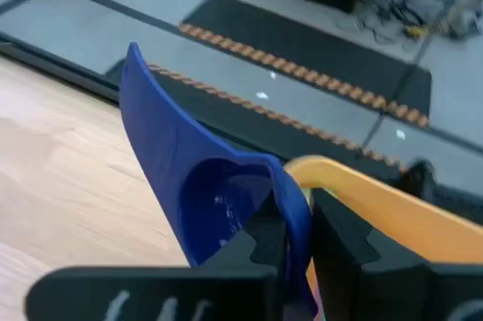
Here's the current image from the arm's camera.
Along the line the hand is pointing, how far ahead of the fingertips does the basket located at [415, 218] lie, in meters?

approx. 0.110 m

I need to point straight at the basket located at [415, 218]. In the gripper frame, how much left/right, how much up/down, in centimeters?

10.7 cm right and 7.9 cm down

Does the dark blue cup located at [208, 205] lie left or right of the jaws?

left

